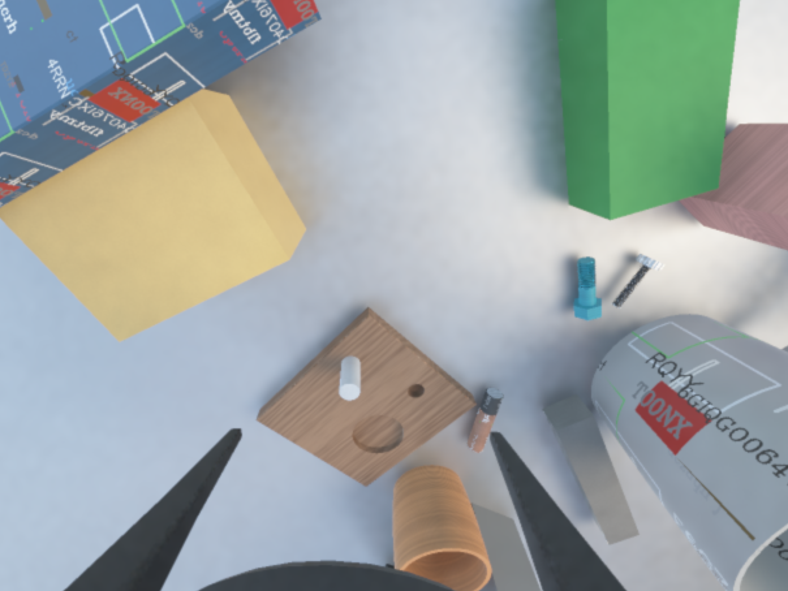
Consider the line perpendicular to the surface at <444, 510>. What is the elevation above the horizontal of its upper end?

~2 deg.

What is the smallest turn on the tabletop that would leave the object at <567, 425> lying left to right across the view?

~62 deg.

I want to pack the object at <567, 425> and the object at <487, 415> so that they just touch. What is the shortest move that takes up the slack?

~3.2 centimeters.

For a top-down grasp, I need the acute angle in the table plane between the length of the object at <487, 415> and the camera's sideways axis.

~80 deg.

